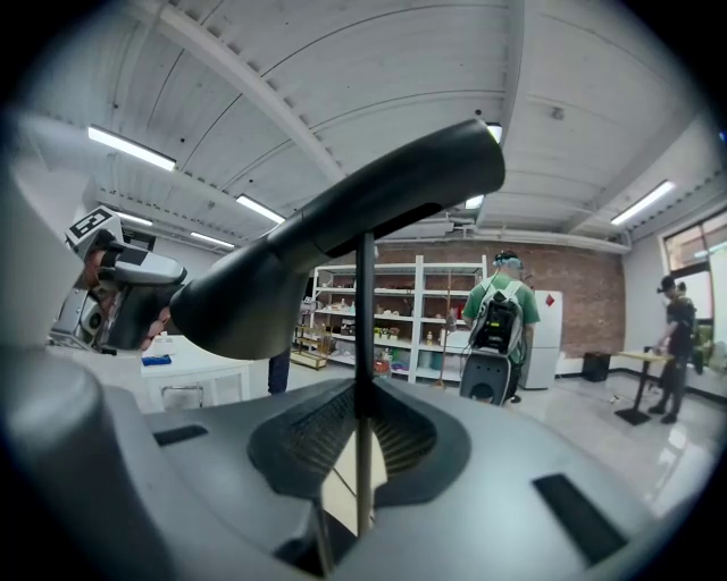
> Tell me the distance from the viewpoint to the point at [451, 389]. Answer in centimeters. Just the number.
215.4
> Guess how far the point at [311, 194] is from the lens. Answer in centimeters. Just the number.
244.6
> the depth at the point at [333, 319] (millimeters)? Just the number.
3473
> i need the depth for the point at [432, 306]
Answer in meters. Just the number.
2.916
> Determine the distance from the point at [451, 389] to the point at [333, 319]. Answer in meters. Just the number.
2.477
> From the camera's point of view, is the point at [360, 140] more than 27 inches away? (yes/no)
yes
